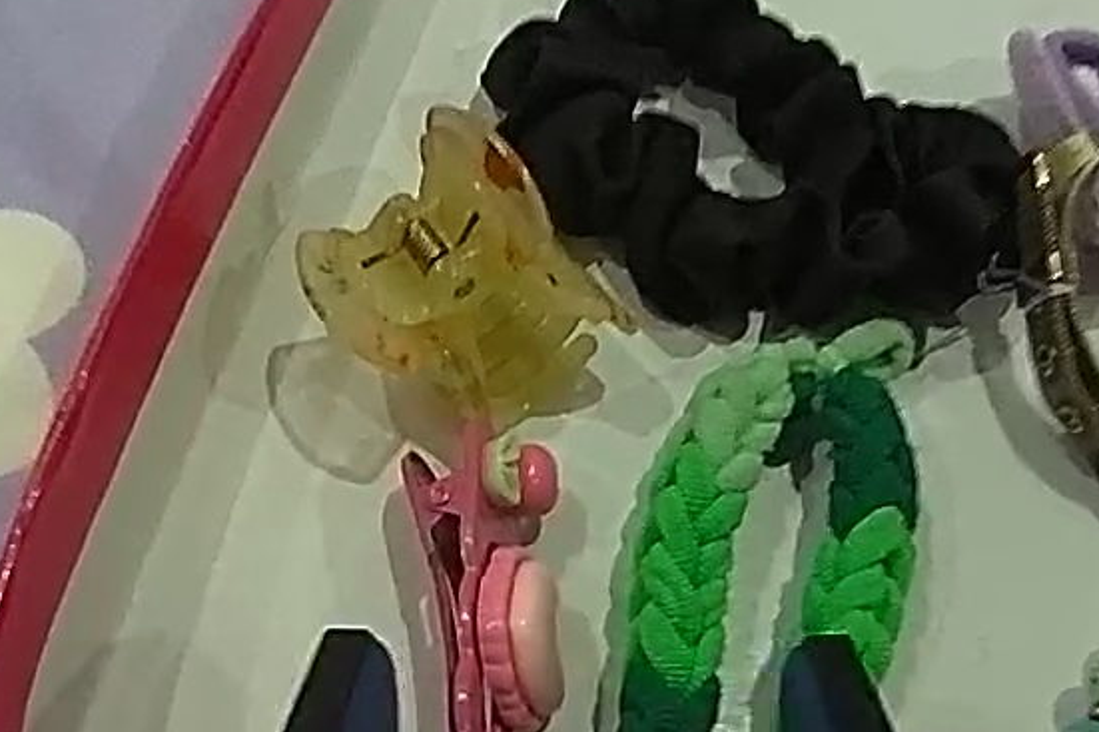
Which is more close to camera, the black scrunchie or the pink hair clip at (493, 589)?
pink hair clip
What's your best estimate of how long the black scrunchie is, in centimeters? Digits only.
7.7
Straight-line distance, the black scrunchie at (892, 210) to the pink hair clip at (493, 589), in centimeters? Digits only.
8.2
